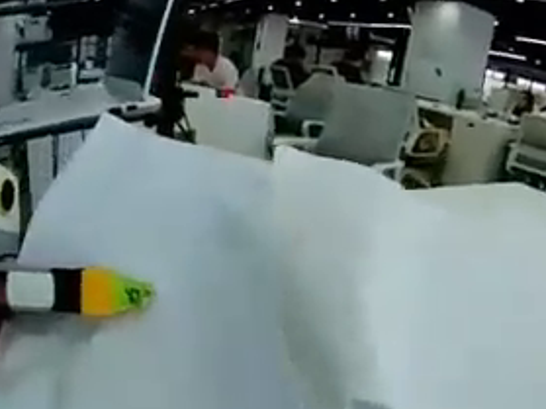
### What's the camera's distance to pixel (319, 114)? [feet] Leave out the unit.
9.5

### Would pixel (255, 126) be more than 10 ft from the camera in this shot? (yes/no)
No.

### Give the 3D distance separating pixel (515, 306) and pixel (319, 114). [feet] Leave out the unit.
8.7

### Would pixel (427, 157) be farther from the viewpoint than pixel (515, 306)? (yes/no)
Yes.

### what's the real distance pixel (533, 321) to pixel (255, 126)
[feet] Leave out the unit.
6.0

